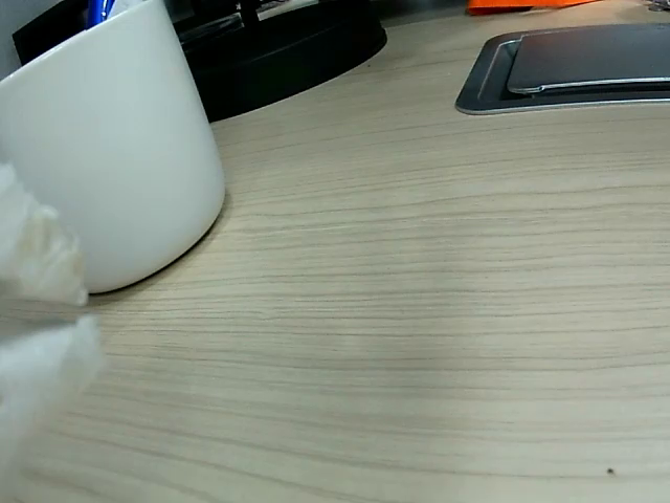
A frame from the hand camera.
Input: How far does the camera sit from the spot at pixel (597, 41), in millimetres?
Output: 264mm
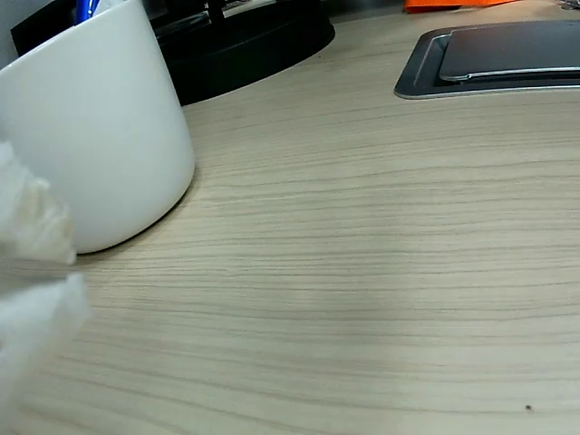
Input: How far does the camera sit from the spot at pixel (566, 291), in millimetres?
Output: 115mm
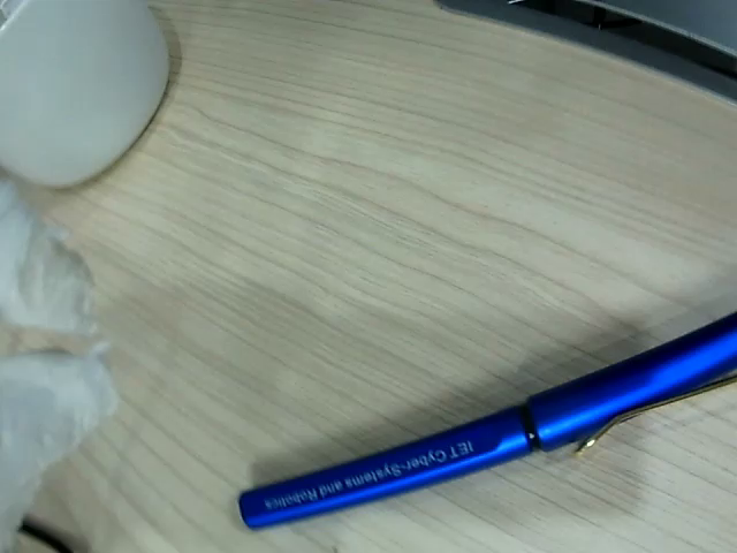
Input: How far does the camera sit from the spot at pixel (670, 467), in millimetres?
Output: 147mm
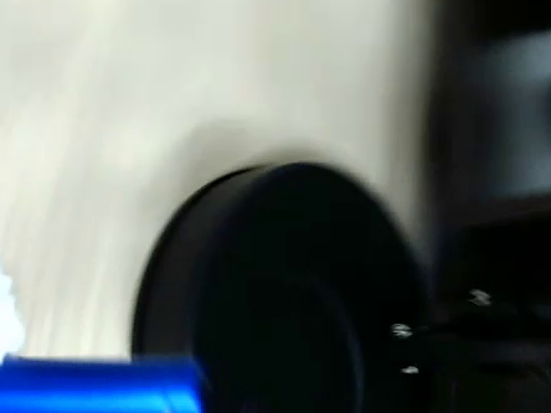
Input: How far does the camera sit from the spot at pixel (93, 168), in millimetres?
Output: 241mm
